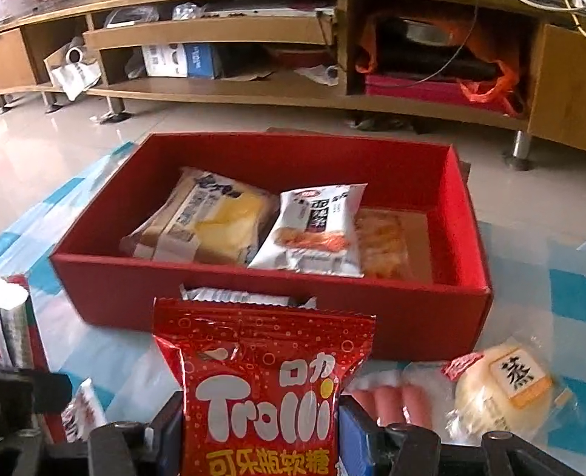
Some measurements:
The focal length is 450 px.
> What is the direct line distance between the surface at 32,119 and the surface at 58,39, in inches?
Roughly 12.3 in in a straight line.
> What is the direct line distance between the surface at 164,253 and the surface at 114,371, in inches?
Roughly 3.5 in in a straight line.
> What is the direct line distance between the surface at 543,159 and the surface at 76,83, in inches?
Roughly 50.9 in in a straight line.
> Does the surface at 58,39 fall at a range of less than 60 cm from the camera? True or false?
false
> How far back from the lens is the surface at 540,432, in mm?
The surface at 540,432 sits about 233 mm away.
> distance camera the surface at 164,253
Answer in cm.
Estimated at 30.3 cm.
